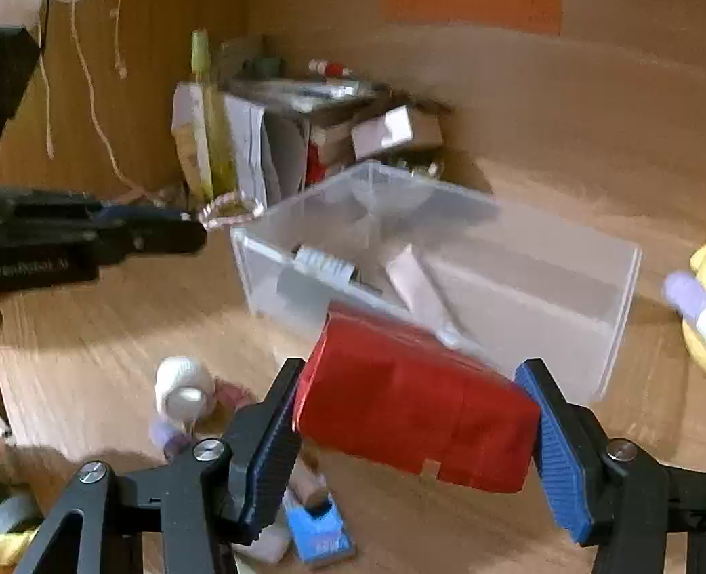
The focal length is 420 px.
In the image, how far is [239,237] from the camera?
0.291 metres

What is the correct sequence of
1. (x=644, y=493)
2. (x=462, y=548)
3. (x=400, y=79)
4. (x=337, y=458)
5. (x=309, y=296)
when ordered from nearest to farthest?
(x=644, y=493)
(x=462, y=548)
(x=337, y=458)
(x=309, y=296)
(x=400, y=79)

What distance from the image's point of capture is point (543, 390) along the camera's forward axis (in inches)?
3.74

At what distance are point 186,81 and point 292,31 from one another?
0.168 m

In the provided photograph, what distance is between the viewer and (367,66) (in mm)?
460

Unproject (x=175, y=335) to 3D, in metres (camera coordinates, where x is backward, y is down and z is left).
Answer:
(-0.323, 0.041, 0.148)

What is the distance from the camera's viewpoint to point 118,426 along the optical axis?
0.249 meters

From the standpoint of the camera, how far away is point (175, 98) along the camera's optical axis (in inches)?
19.83

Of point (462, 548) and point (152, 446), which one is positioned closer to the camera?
point (462, 548)

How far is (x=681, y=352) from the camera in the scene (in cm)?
26.2

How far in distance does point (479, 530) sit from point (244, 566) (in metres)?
0.122

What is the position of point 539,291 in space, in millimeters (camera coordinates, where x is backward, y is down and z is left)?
(-331, 5, -158)

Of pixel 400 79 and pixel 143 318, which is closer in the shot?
pixel 143 318

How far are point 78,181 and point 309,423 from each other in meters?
0.542

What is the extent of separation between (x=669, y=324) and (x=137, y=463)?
425 mm

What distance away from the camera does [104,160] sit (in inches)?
18.88

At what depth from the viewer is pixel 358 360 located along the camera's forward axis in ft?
0.308

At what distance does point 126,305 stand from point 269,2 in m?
0.461

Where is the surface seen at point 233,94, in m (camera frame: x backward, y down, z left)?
(-0.440, -0.221, 0.146)

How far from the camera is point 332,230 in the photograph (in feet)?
1.223

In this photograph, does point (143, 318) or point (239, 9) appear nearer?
point (143, 318)

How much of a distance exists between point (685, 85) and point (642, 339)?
0.750ft

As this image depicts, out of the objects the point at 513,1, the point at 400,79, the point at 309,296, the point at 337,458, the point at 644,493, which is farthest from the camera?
the point at 400,79
